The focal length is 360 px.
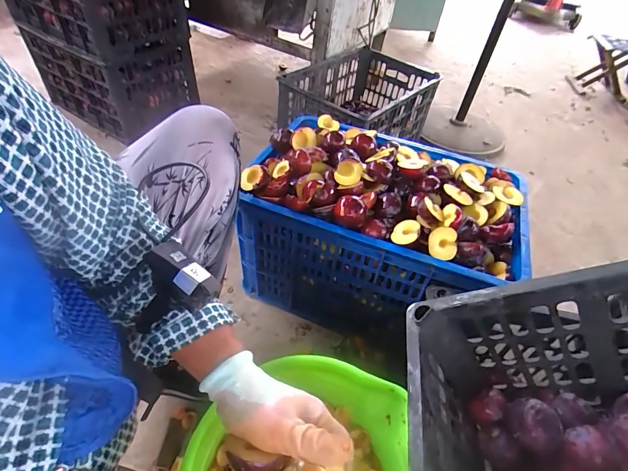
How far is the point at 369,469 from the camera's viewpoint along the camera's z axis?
19.20 inches

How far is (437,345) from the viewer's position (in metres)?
0.430

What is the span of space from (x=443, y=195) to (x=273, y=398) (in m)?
0.491

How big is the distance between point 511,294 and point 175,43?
4.010ft

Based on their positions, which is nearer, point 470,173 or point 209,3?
point 470,173

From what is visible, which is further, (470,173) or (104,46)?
(104,46)

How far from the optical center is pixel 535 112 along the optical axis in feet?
5.545

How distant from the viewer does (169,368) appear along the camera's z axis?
24.88 inches

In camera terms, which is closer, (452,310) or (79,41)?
(452,310)

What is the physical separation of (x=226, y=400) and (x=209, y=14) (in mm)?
1356

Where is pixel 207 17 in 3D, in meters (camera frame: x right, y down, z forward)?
(-0.379, -0.781, 1.274)

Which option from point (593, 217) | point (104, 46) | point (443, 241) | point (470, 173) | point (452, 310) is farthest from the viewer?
point (593, 217)

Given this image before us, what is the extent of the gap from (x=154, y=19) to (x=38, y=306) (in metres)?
1.103

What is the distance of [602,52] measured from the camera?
1.771m

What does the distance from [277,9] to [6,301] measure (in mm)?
1220

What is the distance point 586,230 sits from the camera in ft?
3.495

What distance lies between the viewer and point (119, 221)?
32.6cm

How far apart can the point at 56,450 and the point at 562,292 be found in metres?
0.455

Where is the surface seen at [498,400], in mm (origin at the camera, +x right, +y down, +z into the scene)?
(241, 216, 466)

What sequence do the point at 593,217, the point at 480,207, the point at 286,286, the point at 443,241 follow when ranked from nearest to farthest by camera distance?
the point at 443,241
the point at 480,207
the point at 286,286
the point at 593,217

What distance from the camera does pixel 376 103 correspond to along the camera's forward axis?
1.449 meters

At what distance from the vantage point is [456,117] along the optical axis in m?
1.460

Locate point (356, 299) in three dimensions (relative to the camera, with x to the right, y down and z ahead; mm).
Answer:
(88, 132, 732)
